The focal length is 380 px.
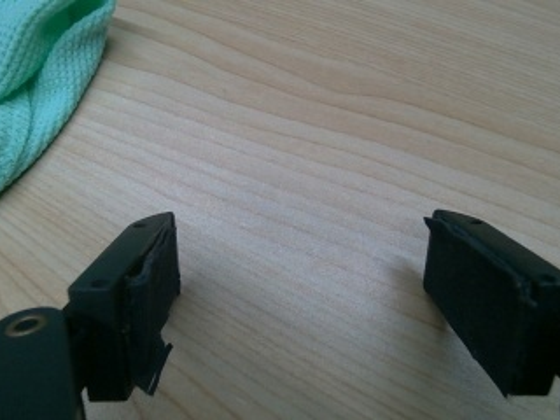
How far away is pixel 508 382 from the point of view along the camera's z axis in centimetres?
6.7

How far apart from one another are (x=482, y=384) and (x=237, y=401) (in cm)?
6.3

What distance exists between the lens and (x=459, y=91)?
14.7 cm

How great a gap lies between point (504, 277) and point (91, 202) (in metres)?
0.115

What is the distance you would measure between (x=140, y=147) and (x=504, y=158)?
126 mm

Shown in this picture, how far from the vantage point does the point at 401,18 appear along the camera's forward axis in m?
0.169

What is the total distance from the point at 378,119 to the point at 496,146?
0.041 meters

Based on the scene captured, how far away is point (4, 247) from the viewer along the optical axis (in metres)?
0.114

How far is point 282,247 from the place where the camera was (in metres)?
0.115

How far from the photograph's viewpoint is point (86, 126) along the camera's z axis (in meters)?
0.137

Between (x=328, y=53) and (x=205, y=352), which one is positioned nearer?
(x=205, y=352)

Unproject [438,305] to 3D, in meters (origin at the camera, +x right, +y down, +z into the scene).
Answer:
(0.041, 0.025, 0.100)

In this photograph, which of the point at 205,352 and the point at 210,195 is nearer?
the point at 205,352

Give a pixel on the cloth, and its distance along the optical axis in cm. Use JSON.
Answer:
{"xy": [4, 112], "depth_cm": 12.5}

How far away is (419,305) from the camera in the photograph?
0.352 feet

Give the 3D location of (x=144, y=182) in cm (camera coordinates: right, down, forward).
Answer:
(-4.5, -0.9, 12.6)

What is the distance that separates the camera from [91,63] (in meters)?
0.147

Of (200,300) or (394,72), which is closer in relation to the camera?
(200,300)
